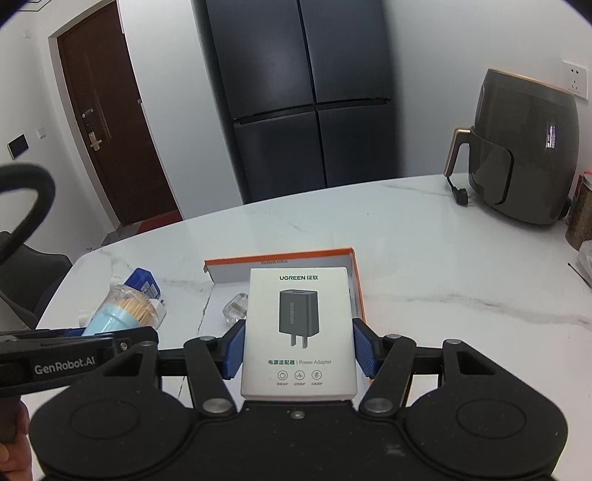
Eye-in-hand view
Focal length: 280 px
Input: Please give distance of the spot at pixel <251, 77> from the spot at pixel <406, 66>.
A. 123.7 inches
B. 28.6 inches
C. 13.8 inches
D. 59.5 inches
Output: B
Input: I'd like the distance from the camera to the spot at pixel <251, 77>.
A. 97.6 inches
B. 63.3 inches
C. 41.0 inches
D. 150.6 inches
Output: C
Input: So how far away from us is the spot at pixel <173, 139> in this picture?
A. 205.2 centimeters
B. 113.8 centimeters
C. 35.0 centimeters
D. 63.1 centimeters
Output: B
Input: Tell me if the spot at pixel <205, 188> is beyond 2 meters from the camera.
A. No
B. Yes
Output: A
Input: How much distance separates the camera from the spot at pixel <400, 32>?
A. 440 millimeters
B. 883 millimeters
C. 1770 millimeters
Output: B
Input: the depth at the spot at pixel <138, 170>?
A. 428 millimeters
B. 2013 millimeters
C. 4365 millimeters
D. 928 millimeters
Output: B
